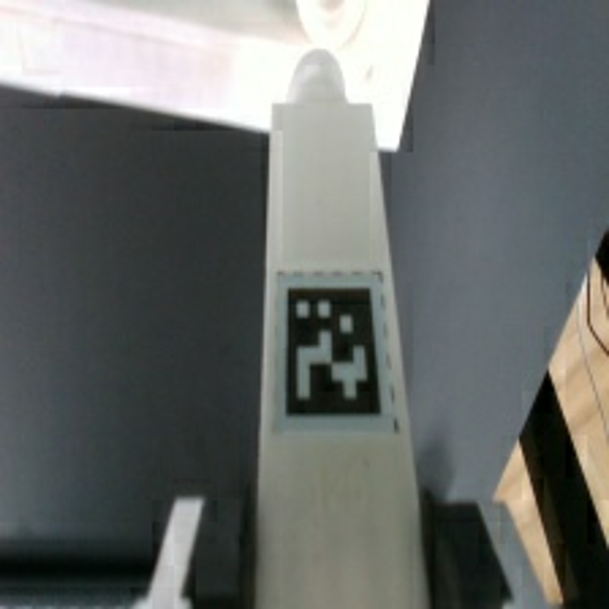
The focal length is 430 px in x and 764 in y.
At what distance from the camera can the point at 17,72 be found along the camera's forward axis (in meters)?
0.200

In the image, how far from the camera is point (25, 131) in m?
0.243

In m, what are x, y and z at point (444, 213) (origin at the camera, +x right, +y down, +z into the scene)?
(0.090, -0.032, 0.286)

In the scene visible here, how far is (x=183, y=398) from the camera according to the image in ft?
1.110

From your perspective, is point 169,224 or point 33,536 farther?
point 33,536

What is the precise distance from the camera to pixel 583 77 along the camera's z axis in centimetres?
25.5

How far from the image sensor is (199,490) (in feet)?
1.273

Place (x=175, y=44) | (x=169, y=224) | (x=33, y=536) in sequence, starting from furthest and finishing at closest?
(x=33, y=536) > (x=169, y=224) > (x=175, y=44)

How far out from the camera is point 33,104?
0.238 metres

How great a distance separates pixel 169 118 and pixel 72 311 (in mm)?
115

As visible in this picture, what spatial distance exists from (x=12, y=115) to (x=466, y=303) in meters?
0.299

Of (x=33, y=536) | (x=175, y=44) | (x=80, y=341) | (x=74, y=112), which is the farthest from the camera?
(x=33, y=536)

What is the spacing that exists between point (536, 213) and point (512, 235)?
17 mm

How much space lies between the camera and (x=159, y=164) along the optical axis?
25.7 cm

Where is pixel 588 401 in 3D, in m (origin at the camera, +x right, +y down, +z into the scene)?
(1.060, 0.216, 1.632)

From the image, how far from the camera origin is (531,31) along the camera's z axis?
24.1 centimetres

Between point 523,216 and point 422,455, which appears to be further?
point 422,455

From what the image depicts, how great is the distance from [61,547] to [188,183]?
10.89 inches

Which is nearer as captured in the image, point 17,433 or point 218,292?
point 218,292

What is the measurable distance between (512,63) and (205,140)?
0.180 m

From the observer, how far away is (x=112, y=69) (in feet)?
0.661

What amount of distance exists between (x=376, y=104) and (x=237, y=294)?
129 millimetres

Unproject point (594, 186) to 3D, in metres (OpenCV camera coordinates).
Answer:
(0.190, -0.043, 0.286)
